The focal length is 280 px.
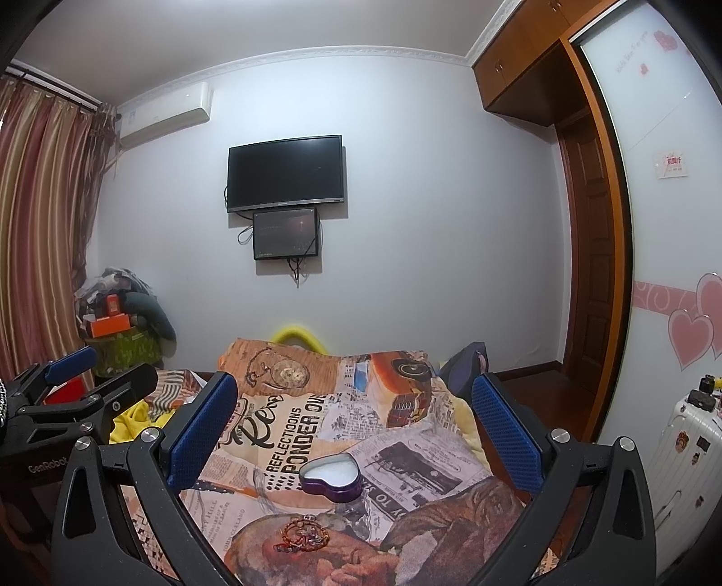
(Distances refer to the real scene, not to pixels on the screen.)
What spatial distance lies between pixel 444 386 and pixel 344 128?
5.201 ft

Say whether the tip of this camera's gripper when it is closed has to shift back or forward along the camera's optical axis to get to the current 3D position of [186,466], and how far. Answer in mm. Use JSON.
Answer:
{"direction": "back", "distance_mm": 64}

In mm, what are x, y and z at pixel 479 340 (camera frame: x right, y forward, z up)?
(884, 1771, -289)

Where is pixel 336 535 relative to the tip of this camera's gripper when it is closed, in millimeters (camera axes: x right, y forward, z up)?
(-22, 141, -279)

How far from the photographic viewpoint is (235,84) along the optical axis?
1.461 meters

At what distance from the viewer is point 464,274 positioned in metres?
1.701

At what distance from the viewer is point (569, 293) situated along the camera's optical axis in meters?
1.681

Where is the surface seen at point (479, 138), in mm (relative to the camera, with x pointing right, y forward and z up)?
(899, 1575, 1122)

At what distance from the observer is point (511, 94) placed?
4.050 ft

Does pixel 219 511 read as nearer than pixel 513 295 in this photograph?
Yes

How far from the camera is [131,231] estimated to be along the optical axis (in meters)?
1.579

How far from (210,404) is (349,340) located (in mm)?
1664

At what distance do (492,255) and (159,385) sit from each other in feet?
6.843

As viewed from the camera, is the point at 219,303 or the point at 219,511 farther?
the point at 219,303

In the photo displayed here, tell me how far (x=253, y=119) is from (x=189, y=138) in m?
0.508

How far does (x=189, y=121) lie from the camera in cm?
146.8

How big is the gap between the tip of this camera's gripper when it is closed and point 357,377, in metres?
0.875

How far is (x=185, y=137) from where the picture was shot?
1.508m

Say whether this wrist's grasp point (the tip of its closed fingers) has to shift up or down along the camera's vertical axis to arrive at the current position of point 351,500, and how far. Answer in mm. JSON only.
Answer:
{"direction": "down", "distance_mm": 265}

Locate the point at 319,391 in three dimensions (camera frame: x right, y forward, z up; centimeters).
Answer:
(-9.9, 82.2, -28.5)

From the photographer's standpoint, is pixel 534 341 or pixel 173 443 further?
pixel 534 341

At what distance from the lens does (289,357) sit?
98.3 centimetres

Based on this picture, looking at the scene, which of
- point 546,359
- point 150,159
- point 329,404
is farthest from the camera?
point 546,359

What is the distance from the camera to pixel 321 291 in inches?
66.55

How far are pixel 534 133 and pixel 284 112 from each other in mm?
1893

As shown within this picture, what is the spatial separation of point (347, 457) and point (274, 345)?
26.61 inches

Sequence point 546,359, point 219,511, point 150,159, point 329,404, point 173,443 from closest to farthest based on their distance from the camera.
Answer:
point 173,443 < point 219,511 < point 329,404 < point 150,159 < point 546,359
